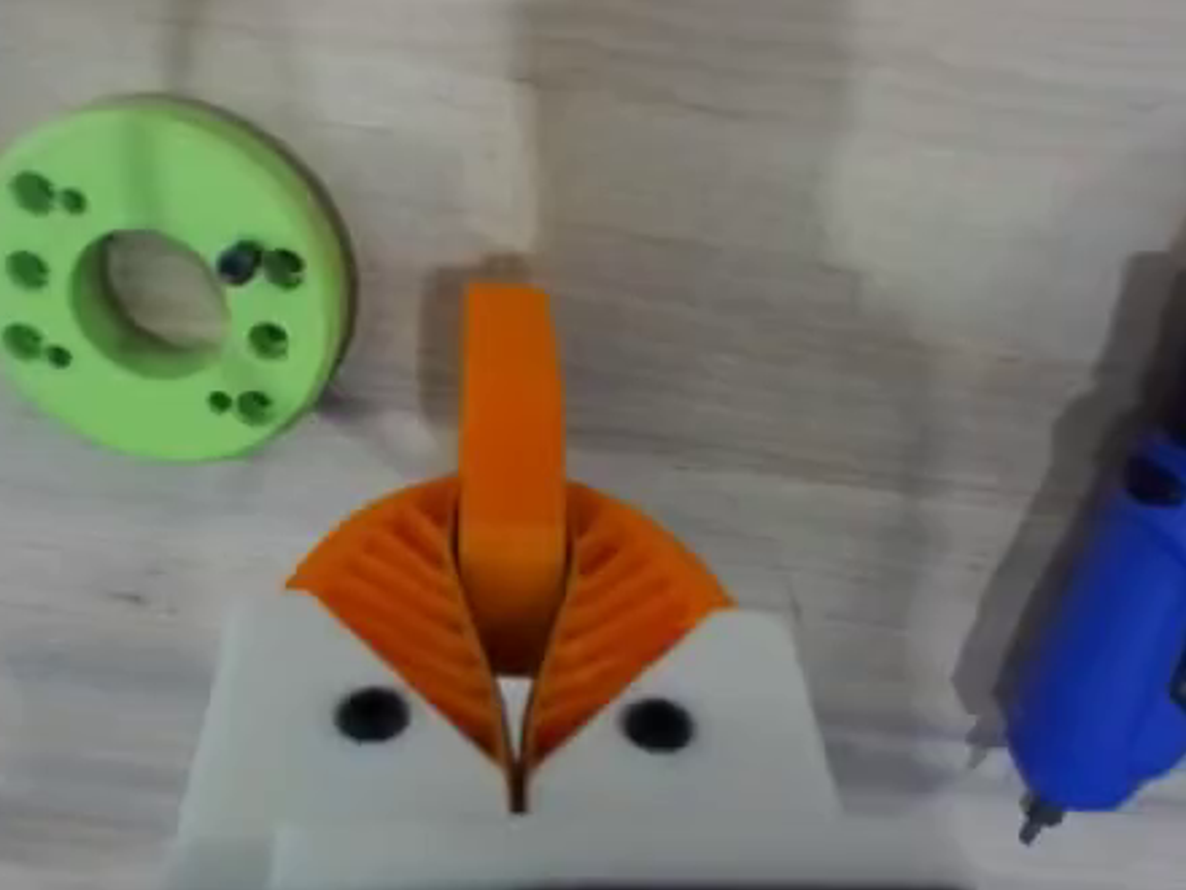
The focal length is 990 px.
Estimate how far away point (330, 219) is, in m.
0.242
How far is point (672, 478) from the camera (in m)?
0.278
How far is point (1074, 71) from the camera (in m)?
0.222
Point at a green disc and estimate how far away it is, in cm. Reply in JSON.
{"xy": [141, 165], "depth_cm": 21.8}
